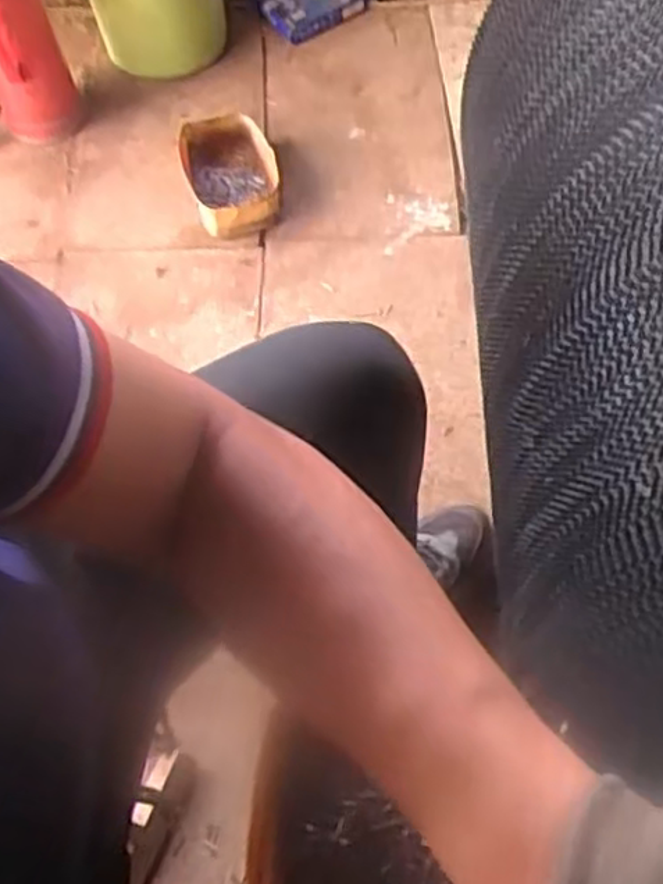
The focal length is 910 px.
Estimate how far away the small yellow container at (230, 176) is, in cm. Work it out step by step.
Edges: (229, 113), (229, 239)
Physical span: about 18.6 cm
Apparent span = 239 - 113 = 126 px
Distance from the camera = focal length * physical span / apparent span = 910 * 18.6 / 126 = 134.3 cm
